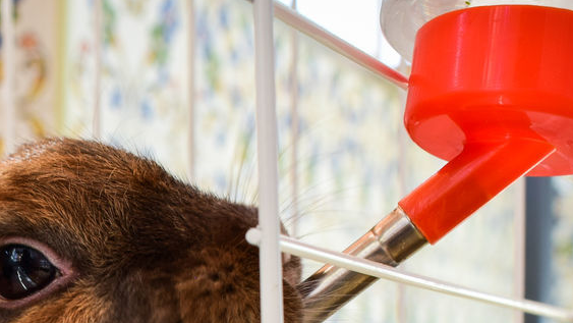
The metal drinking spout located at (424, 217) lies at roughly 32.4 centimetres from the camera.
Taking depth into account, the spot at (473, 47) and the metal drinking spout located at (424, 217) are 3.8 centimetres apart.
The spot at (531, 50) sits 29.8 centimetres from the camera.
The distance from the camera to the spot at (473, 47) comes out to 30.3 centimetres.
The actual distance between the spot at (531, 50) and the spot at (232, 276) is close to 7.7 centimetres.
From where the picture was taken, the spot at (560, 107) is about 29.9 centimetres away.
